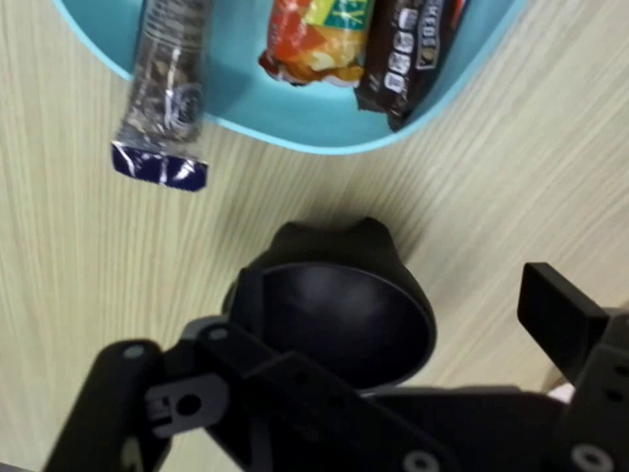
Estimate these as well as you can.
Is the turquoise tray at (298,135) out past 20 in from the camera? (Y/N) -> N
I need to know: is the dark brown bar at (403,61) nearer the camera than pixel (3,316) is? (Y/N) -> Y
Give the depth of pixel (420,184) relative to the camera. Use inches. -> The camera is 11 in from pixel (420,184).
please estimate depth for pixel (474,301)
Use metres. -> 0.33 m from the camera.
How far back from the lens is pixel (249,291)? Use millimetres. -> I'd estimate 140 mm.
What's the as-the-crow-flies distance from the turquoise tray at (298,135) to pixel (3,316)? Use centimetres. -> I get 35 cm.
